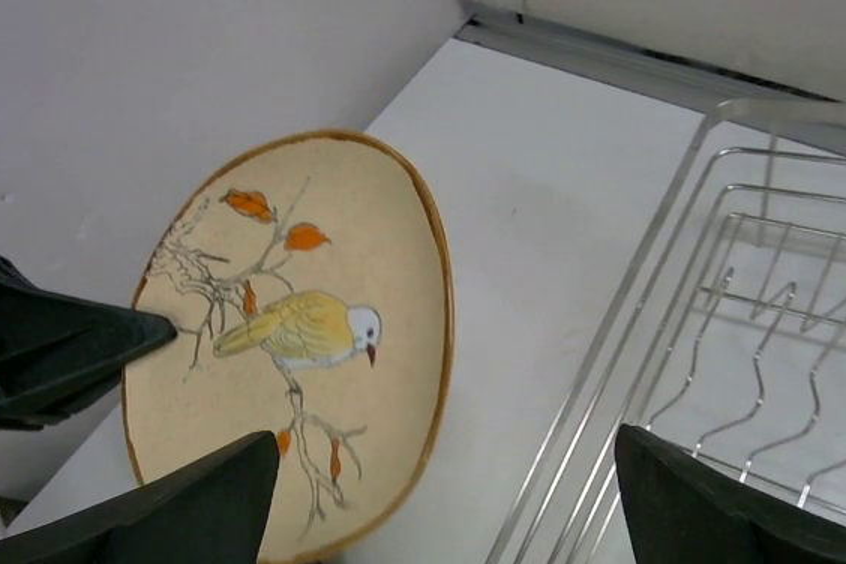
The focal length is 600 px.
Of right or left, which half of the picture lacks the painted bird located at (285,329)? Right
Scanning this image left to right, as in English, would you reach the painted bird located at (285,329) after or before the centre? Before
